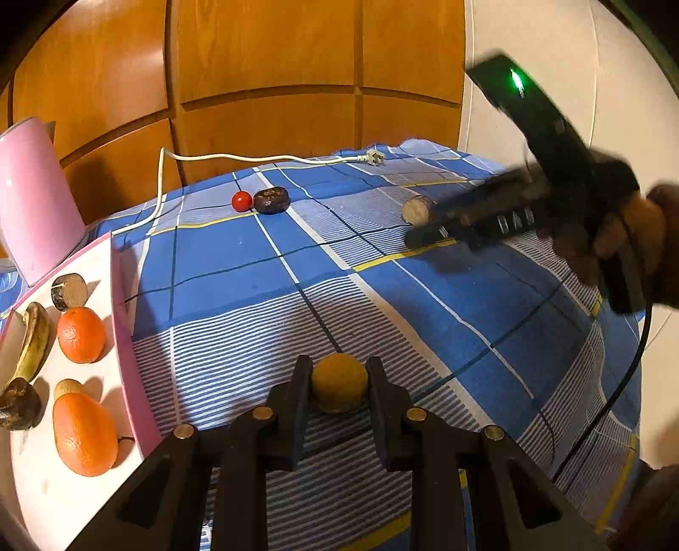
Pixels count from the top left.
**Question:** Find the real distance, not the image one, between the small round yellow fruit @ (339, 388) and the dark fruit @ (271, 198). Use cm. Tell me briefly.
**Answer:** About 23.6 cm apart.

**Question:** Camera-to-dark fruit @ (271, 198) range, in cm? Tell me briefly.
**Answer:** Around 27.2 cm.

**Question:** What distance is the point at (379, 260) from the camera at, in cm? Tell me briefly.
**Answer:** Estimated at 20.7 cm.

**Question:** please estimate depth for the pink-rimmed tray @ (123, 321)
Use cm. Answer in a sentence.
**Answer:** Its depth is about 13.1 cm.

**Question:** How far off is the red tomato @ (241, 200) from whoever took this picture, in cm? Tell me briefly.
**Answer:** Looks like 27.9 cm.

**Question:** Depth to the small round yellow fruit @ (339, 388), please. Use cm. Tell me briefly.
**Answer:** 10.1 cm, roughly.

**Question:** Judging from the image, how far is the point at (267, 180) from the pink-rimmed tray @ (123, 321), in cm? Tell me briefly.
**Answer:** Around 30.2 cm.

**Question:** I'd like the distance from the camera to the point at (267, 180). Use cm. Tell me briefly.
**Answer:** About 36.1 cm.

